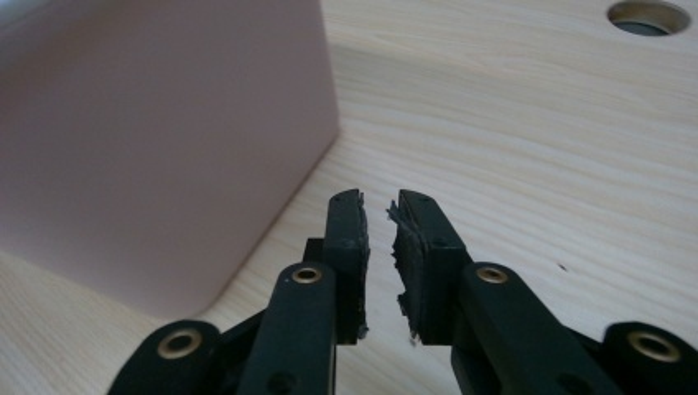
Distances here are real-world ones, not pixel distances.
The distance from the spot at pixel [489, 79] to the spot at pixel [61, 321] is 0.273 m.
Between the pink wall at [155, 140] and the spot at pixel [330, 96], the greater distance from the camera belongs to the spot at pixel [330, 96].
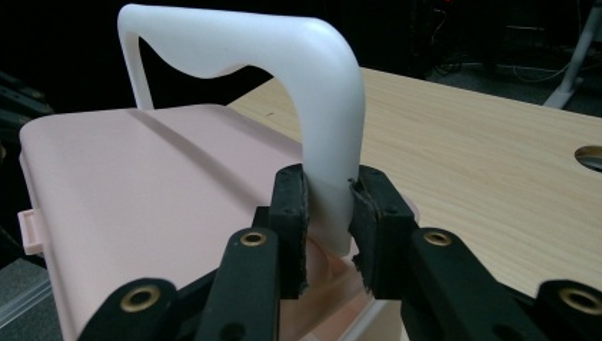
The distance from the spot at pixel [484, 260] to the lid at [142, 185] is 0.295 m.
Between the spot at pixel [270, 232] and the spot at pixel [122, 261], the greater distance from the camera belongs to the spot at pixel [122, 261].
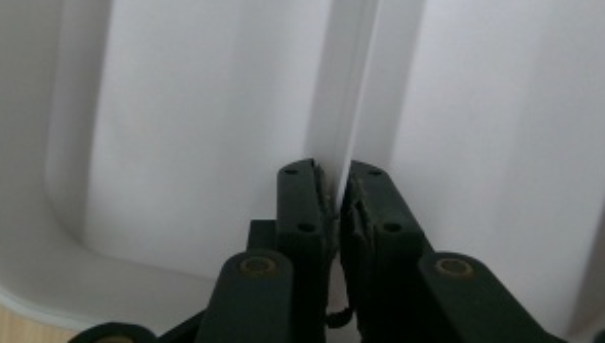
The distance from the spot at pixel [497, 202] to the spot at pixel [571, 288] is 0.045 m.
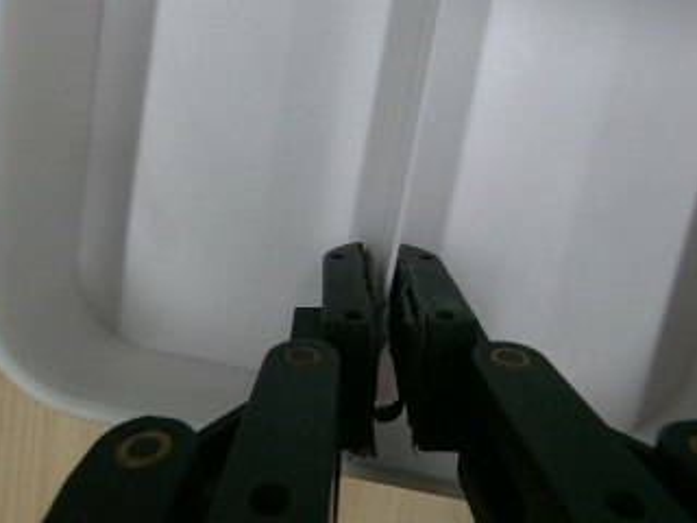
The distance from the spot at pixel [88, 184] to the spot at pixel [587, 27] is 0.176 m.
